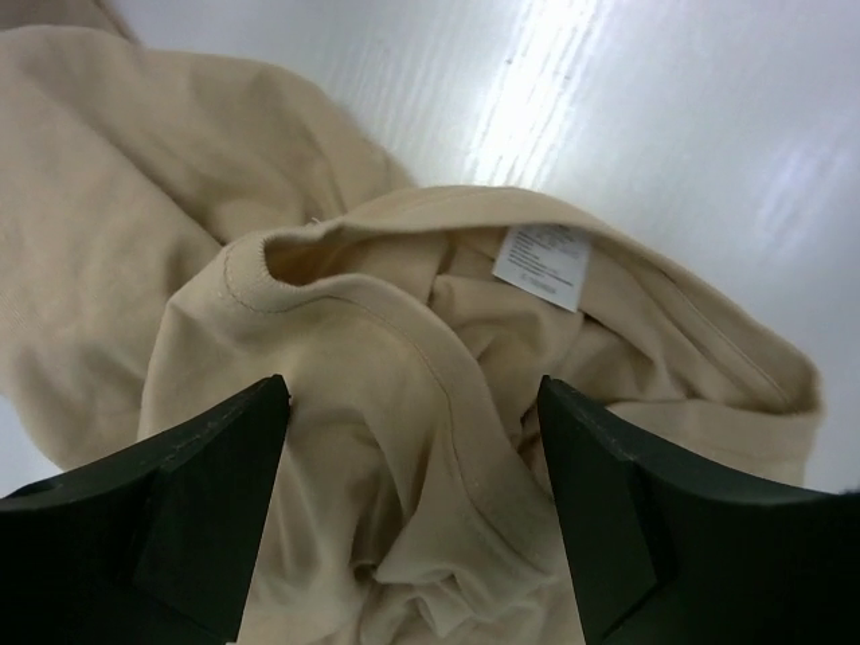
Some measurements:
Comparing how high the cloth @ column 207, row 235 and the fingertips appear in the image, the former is higher.
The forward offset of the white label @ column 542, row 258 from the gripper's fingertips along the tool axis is 43 mm.
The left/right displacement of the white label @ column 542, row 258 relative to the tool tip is 42 mm to the right.
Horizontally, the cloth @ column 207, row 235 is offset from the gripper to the left.
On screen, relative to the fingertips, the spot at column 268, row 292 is higher.
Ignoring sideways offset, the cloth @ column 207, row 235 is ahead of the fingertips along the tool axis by 41 mm.
